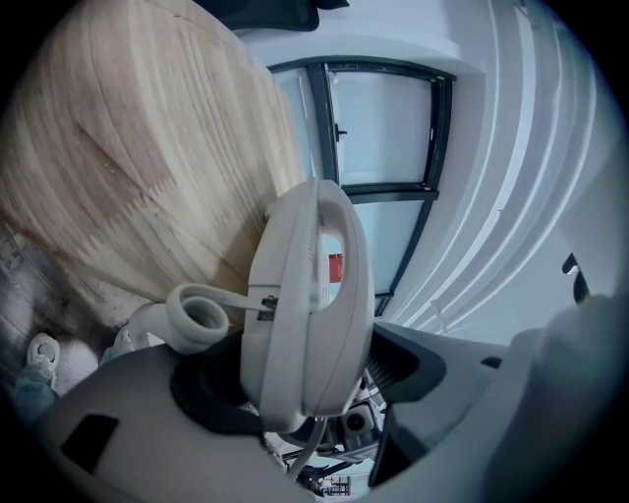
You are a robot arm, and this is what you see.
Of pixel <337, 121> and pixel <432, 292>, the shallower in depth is pixel <337, 121>.
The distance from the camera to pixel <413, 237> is 124.7 cm.
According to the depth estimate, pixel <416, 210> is 112.1 cm from the camera.
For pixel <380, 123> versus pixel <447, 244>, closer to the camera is pixel <380, 123>.
